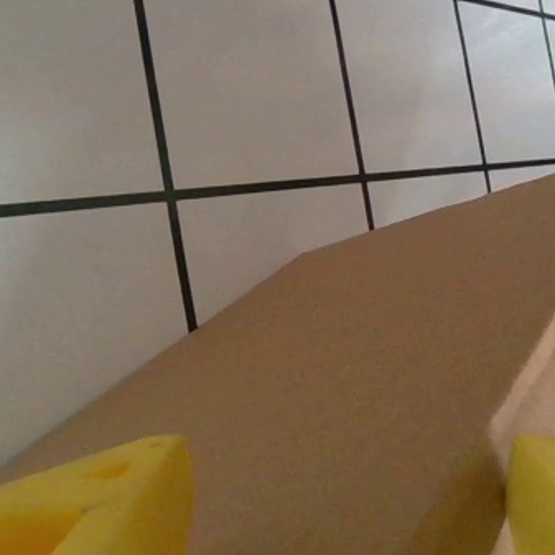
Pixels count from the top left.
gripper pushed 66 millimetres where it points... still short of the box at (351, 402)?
No.
